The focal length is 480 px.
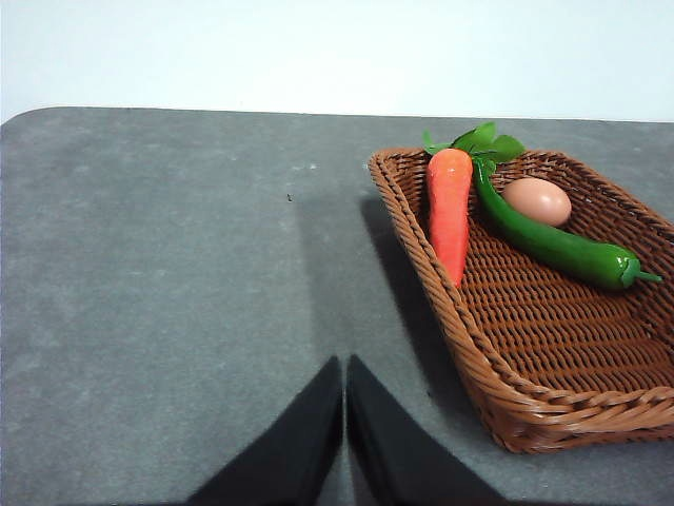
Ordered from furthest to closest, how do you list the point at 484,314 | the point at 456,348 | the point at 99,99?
the point at 99,99, the point at 484,314, the point at 456,348

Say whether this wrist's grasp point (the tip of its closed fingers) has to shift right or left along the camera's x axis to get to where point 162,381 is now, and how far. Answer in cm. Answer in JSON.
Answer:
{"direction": "left", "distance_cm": 10.4}

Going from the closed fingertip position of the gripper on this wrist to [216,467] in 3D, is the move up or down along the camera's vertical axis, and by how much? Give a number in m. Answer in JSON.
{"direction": "down", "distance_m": 0.073}

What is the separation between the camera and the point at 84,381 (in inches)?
10.58

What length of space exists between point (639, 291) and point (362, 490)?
24.1 centimetres

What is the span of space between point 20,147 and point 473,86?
0.611 metres

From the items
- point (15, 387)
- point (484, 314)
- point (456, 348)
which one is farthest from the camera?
point (484, 314)

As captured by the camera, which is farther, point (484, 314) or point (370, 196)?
point (370, 196)

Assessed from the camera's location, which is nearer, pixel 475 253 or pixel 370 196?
pixel 475 253

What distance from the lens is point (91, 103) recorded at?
667 millimetres

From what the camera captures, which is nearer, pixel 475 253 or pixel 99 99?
pixel 475 253

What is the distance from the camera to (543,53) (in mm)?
725

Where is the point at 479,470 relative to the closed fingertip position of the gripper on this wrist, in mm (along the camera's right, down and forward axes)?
(65, 77, 113)

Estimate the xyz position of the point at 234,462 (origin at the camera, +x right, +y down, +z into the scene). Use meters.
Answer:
(-0.017, 0.033, 0.076)

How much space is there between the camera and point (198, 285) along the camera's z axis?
34.9 centimetres

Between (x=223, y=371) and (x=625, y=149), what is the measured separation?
64.1cm

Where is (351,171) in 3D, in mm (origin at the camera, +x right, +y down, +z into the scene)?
(7, -94, 546)

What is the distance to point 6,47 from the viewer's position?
24.19 inches

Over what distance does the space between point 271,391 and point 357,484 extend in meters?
0.072

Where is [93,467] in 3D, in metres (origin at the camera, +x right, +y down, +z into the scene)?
(-0.119, 0.101, 0.226)

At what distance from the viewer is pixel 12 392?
0.849ft

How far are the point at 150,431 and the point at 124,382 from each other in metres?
0.040

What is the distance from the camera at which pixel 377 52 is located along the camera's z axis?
0.688 m

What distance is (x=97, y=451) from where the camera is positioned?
0.233 m

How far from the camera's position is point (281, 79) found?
2.257 feet

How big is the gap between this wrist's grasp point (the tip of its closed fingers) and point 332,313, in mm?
208

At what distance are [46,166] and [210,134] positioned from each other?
0.623 feet
